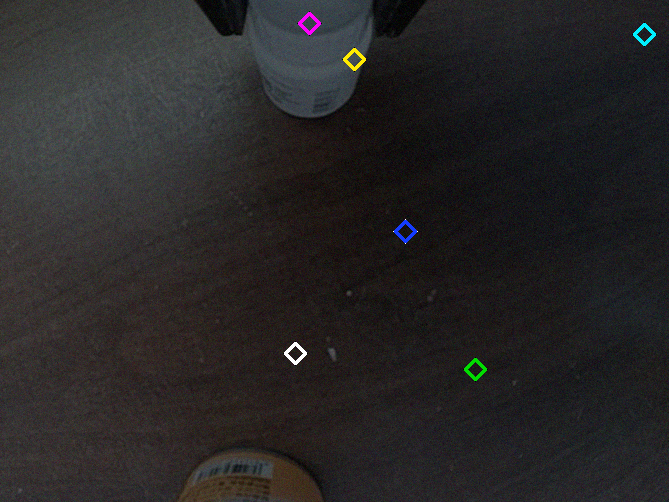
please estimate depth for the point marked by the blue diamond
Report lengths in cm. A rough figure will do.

14

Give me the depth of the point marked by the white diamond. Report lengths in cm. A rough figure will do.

14

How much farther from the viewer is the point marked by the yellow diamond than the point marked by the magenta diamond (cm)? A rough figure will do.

2

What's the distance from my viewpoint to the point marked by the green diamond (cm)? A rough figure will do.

14

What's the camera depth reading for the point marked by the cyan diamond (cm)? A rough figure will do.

15

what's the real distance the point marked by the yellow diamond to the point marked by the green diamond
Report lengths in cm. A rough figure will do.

11

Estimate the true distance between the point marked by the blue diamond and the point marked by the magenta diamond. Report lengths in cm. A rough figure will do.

8

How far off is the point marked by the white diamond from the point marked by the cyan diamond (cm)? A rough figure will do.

22

